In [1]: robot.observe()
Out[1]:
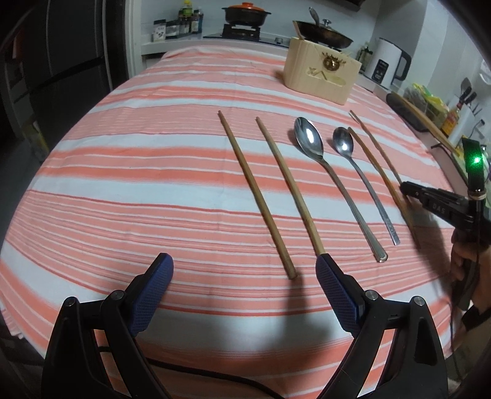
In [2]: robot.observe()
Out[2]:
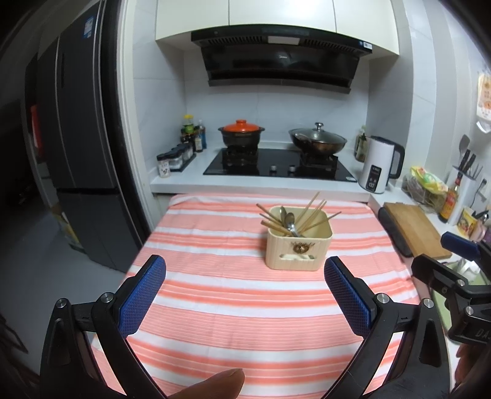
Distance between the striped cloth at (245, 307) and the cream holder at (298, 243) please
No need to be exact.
roughly 20 centimeters
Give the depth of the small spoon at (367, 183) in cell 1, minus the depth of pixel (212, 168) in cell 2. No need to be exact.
-73 centimeters
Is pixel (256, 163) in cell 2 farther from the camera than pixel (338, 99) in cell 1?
yes
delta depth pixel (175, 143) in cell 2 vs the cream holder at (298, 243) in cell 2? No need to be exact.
roughly 62 centimeters
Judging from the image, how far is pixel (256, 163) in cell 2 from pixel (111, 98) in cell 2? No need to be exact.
roughly 78 centimeters
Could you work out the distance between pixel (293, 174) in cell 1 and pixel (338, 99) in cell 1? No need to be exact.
roughly 32 centimeters
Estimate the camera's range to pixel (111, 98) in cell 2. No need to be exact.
roughly 54 centimeters
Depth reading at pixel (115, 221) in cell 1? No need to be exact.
roughly 14 centimeters
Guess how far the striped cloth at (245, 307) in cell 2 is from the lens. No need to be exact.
roughly 40 centimeters
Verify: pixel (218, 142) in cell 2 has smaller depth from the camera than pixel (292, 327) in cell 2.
no
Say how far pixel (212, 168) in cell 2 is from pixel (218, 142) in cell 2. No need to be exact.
roughly 44 centimeters
